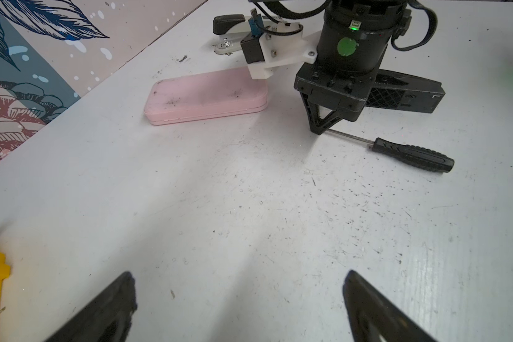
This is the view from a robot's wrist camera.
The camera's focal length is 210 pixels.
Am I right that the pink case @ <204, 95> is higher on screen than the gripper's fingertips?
yep

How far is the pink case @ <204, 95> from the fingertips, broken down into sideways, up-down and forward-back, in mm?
left: 47 mm; up: 24 mm; forward: 279 mm

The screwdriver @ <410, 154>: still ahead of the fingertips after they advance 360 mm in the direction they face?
nope

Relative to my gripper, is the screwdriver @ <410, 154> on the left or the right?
right

